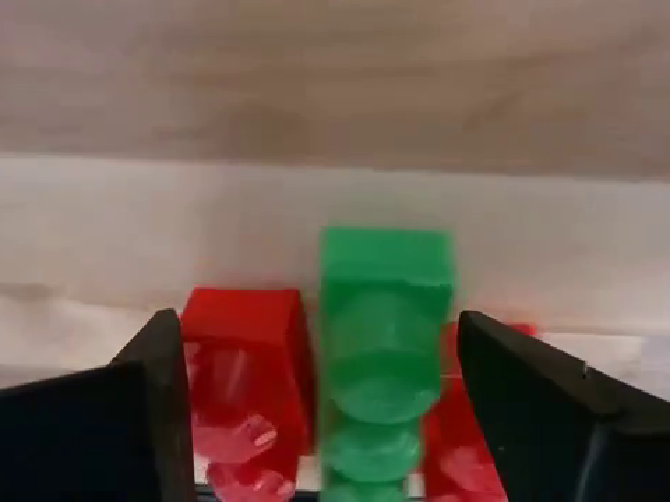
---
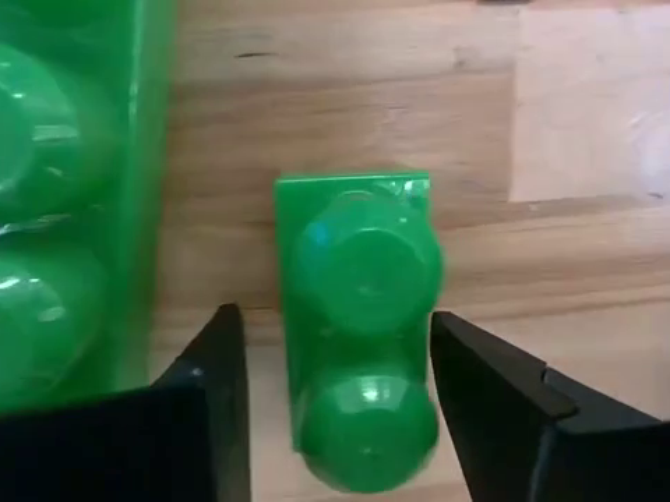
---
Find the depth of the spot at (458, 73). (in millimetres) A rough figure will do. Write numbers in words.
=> ninety-eight millimetres
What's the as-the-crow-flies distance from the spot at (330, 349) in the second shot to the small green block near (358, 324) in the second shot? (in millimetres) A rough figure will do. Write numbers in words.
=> twelve millimetres
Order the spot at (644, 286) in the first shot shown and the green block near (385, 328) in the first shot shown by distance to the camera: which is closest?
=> the green block near (385, 328) in the first shot shown
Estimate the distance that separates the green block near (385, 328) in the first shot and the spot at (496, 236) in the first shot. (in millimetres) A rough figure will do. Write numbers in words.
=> forty millimetres
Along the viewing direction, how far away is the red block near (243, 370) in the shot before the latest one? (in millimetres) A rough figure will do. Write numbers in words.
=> one hundred two millimetres
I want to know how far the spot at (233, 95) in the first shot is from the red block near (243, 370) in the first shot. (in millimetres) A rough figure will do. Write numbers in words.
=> fifty-nine millimetres
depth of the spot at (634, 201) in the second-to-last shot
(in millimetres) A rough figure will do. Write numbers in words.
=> one hundred three millimetres
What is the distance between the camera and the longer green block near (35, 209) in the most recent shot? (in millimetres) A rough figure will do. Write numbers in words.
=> sixty-seven millimetres
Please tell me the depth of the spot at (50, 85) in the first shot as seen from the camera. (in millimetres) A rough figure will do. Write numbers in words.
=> ninety-two millimetres
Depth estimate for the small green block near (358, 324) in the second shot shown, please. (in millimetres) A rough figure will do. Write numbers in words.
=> seventy-seven millimetres
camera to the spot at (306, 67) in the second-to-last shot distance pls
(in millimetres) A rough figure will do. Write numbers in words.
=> eighty-seven millimetres
